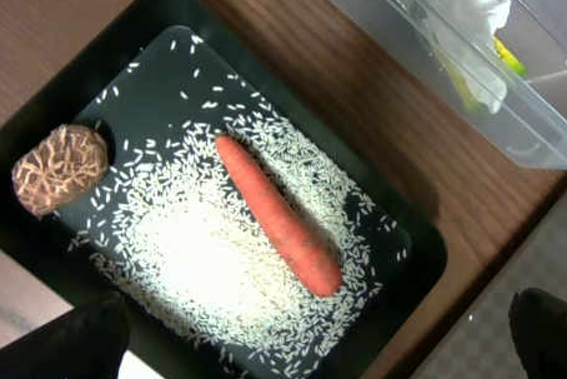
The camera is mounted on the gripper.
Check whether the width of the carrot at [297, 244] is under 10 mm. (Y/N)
N
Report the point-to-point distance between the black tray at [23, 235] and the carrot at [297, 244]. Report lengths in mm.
Approximately 181 mm
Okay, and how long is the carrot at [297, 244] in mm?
Approximately 136 mm
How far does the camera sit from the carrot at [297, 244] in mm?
Approximately 277 mm
